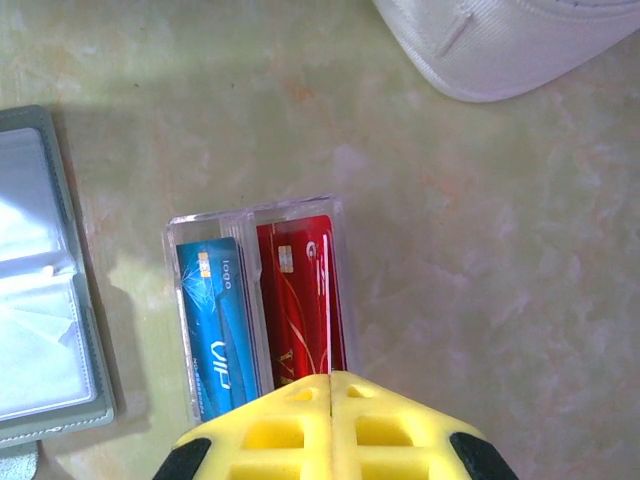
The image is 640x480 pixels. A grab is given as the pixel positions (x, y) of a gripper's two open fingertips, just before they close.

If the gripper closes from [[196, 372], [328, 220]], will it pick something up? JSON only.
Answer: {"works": false, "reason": "finger_hits_object"}

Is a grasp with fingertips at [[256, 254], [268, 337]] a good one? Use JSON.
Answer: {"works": false, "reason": "too_narrow"}

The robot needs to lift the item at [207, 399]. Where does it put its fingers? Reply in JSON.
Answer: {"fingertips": [[249, 196], [274, 394]]}

